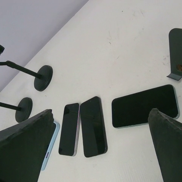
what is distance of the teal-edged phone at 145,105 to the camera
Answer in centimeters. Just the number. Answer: 33.7
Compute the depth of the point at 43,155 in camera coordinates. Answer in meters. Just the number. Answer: 0.130
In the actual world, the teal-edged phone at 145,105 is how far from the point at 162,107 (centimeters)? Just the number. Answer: 3.7
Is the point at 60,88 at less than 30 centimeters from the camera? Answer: no
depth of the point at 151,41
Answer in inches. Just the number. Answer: 15.2
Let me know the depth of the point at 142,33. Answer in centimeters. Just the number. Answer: 41.4
